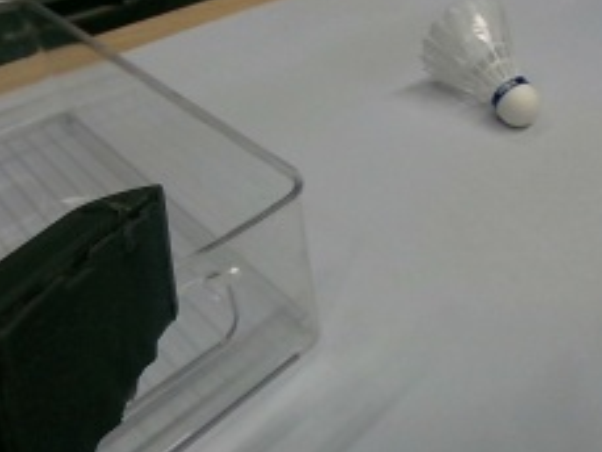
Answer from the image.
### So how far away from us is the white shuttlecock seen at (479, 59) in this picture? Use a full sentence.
The z-distance from the camera to the white shuttlecock seen at (479, 59) is 32.7 centimeters.

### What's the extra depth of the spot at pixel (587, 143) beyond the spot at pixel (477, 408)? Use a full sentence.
The extra depth of the spot at pixel (587, 143) over the spot at pixel (477, 408) is 10.6 centimeters.

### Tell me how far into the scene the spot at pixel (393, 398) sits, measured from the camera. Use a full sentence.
The range from the camera to the spot at pixel (393, 398) is 20.9 centimeters.

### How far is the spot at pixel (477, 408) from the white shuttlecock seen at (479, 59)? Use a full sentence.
In the real scene, the spot at pixel (477, 408) and the white shuttlecock seen at (479, 59) are separated by 21.3 centimeters, point to point.

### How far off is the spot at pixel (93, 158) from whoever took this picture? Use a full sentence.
The picture puts the spot at pixel (93, 158) at a depth of 34.4 centimeters.

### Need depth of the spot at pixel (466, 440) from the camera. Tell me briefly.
The spot at pixel (466, 440) sits 19.4 centimeters from the camera.

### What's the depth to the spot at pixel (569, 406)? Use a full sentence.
The z-distance from the camera to the spot at pixel (569, 406) is 19.6 centimeters.

